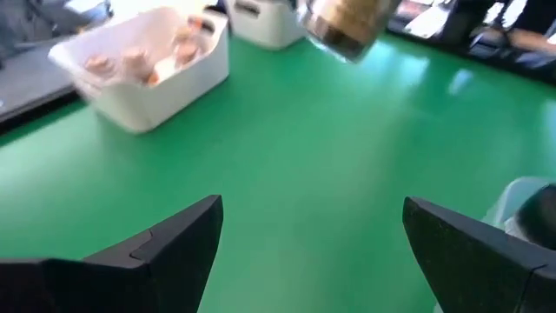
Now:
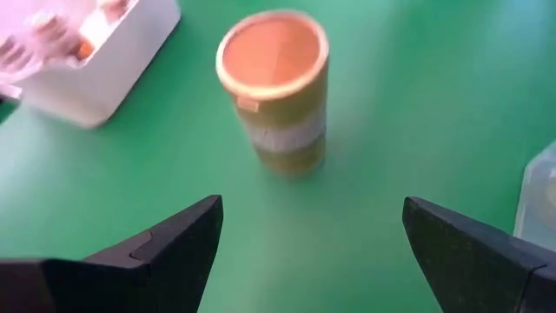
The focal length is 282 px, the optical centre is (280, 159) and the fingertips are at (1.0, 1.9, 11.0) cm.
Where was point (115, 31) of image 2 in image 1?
[179, 73]
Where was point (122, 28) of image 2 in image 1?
[185, 72]
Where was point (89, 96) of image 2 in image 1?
[143, 110]
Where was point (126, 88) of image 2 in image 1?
[171, 112]
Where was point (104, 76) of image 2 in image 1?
[159, 100]
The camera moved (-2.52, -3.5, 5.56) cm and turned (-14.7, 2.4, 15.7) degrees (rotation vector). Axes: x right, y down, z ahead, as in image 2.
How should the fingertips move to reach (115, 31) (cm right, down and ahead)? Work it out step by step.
Same point in image 1: (179, 73)
Lens distortion: small, but there's too little parallax to triangulate reliably
Depth by eye ≈ 25.6 cm
Right of the camera ≈ -15.2 cm
Down from the camera ≈ -11.8 cm
Offset = (right, down, depth) − fingertips = (-15.2, -11.8, 25.6) − (1.0, 1.9, 11.0) = (-16.2, -13.7, 14.6) cm
Would the fingertips close on that exact spot? no
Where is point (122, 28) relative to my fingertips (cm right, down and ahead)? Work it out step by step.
Same point in image 1: (185, 72)
Lens distortion: small
Without the rotation = (185, 72) rotated by (14.7, -2.4, -15.7) degrees = (127, 19)
Parallax in y = 19 − 28 = -9 px, too small to triangulate
Depth by eye ≈ 26.2 cm
Right of the camera ≈ -14.8 cm
Down from the camera ≈ -12.4 cm
Offset = (right, down, depth) − fingertips = (-14.8, -12.4, 26.2) − (1.0, 1.9, 11.0) = (-15.8, -14.3, 15.2) cm
Would the fingertips close on that exact spot? no
